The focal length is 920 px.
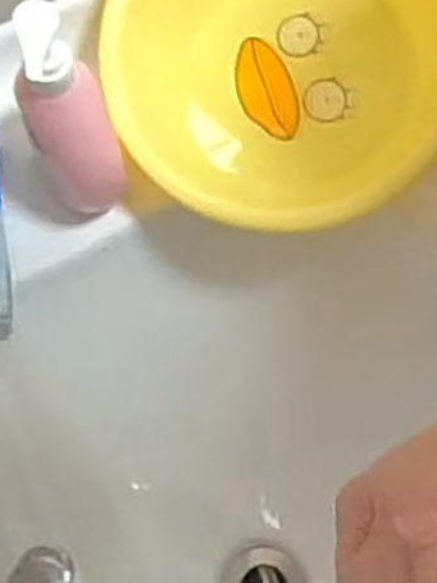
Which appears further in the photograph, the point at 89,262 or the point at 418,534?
the point at 89,262

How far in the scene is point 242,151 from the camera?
0.606 metres

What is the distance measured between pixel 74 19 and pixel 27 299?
191mm

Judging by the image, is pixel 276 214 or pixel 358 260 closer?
pixel 276 214

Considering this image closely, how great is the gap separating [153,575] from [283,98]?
346mm

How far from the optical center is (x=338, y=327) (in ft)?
2.237

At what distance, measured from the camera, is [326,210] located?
543mm

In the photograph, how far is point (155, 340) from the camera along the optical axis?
657mm

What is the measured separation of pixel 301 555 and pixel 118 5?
40.7 centimetres

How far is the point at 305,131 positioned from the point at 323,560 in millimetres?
313

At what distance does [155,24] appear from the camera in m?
0.595

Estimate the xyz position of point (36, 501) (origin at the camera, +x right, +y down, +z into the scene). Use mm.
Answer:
(-114, 132, 585)

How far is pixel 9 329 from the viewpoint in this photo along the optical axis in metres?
0.602

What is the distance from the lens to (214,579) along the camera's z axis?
671mm

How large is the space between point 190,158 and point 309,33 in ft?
0.403

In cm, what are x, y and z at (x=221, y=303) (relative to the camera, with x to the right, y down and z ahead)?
(0.2, 0.8, 66.1)

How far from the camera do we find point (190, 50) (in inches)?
24.13

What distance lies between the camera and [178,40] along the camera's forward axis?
23.84 inches

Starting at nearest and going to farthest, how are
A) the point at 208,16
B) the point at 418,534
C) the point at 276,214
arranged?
the point at 418,534
the point at 276,214
the point at 208,16

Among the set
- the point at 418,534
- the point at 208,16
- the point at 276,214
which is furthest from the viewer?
the point at 208,16

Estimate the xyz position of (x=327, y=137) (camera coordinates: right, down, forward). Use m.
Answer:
(0.073, -0.103, 0.611)

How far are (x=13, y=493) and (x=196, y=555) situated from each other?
0.160 m
